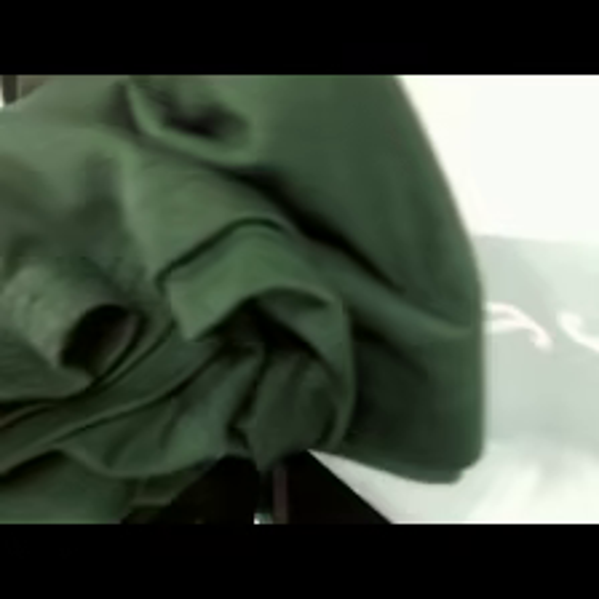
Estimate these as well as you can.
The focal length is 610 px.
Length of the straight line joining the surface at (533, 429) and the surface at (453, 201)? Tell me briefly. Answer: Just about 0.056 m.
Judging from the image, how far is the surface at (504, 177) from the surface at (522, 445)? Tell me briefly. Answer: Somewhere around 0.064 m.
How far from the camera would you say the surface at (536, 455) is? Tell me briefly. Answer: Estimated at 0.145 m.
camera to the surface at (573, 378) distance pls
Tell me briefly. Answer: Estimated at 0.132 m.
